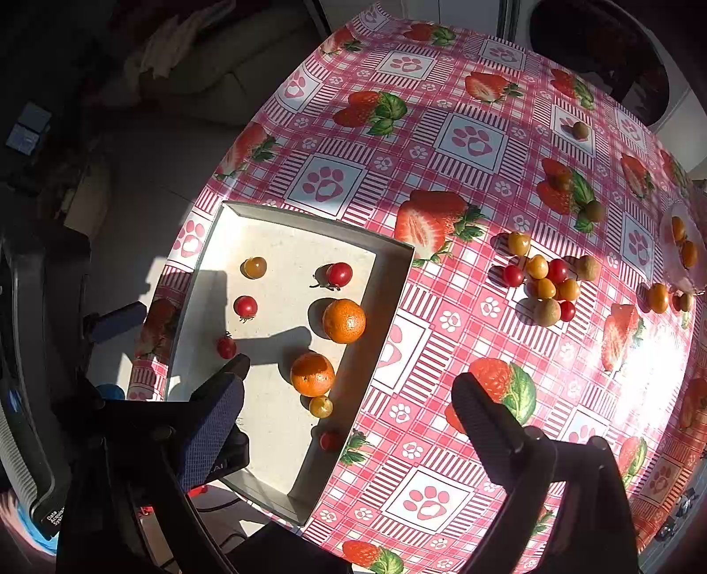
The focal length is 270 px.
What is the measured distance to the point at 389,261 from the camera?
0.250 m

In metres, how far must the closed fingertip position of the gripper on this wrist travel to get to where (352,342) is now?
0.101

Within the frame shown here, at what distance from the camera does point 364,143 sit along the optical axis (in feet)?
0.898

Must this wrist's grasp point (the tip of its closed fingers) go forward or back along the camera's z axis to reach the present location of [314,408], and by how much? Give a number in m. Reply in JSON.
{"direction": "forward", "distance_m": 0.100}

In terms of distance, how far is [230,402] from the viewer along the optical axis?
102mm

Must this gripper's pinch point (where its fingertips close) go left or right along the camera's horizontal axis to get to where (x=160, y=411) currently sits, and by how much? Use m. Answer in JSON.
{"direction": "left", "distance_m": 0.085}

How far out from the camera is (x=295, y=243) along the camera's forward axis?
0.273m

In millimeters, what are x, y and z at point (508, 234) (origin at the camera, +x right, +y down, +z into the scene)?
(159, -65, 228)

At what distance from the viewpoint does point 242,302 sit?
25.7 cm

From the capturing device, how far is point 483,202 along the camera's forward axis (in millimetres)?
237

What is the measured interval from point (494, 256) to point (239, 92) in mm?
974

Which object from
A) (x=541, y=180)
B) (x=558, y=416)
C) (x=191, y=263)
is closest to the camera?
(x=558, y=416)

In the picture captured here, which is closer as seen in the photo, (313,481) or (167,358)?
(313,481)

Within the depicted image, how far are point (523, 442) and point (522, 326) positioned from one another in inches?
7.36

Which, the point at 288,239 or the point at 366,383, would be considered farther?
the point at 288,239

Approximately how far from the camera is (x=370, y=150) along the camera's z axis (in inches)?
10.68

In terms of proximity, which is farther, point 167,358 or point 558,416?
point 167,358

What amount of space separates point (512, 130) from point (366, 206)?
21.2cm

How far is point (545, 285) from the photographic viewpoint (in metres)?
0.201

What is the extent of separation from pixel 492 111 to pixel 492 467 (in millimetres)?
364

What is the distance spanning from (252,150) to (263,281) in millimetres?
171

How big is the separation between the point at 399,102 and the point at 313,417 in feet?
1.239

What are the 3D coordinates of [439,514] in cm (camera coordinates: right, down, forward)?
(9.6, 22.1, 20.6)

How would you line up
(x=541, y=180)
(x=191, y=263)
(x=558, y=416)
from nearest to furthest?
(x=558, y=416)
(x=541, y=180)
(x=191, y=263)

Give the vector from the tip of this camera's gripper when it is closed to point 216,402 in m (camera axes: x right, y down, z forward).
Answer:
(-0.052, 0.003, -0.037)

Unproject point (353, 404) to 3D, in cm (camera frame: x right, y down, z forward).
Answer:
(0.6, 9.2, 23.2)

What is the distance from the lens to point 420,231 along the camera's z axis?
0.817ft
